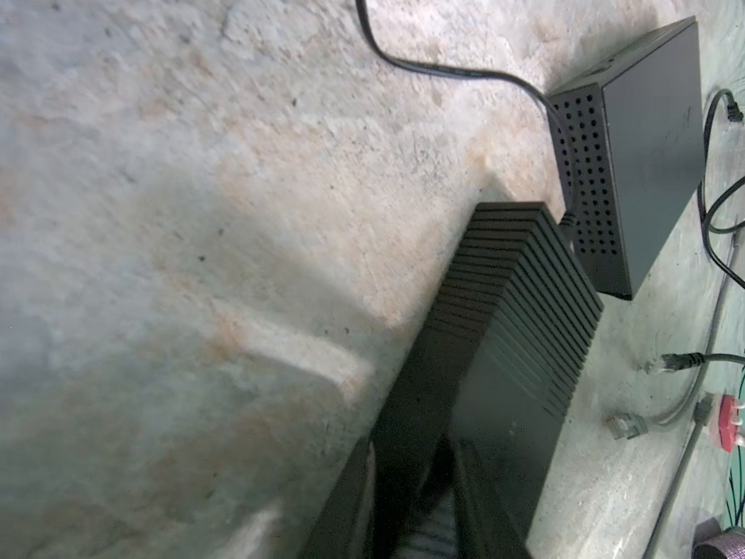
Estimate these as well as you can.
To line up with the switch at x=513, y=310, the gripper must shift right.
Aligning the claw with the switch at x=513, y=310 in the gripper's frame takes 1.2 inches to the right and 1.2 inches up.
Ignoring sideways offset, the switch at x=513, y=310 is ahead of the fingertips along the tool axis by 0.7 inches.
